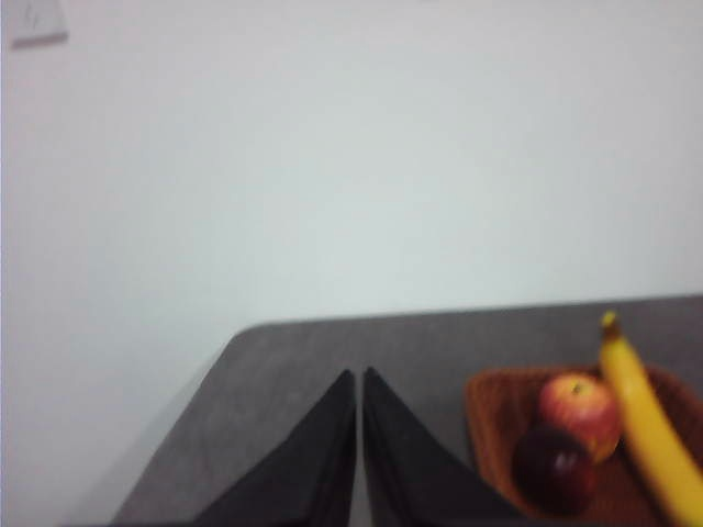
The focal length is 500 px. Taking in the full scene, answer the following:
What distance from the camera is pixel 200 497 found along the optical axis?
47.0cm

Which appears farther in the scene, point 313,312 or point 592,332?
point 313,312

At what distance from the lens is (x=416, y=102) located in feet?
2.248

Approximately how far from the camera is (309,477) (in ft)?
0.251

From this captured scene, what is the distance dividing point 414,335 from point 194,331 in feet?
1.151

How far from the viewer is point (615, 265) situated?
761mm

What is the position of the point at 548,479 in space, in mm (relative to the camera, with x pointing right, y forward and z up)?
(142, 378, -162)

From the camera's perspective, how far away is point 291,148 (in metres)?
0.704

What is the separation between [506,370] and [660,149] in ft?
1.419

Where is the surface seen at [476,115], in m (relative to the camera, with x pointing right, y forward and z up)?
(0.161, 0.691, 0.205)

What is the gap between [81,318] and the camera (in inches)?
31.14

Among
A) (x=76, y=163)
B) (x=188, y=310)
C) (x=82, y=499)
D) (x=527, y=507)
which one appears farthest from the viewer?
(x=82, y=499)

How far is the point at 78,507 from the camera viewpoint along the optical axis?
2.981 ft

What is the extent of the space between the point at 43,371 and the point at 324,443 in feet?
2.971

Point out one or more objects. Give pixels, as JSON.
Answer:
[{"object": "wicker basket", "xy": [500, 440]}]

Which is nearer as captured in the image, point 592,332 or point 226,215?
point 592,332

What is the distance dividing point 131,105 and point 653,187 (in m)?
0.742

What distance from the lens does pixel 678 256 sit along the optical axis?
756mm
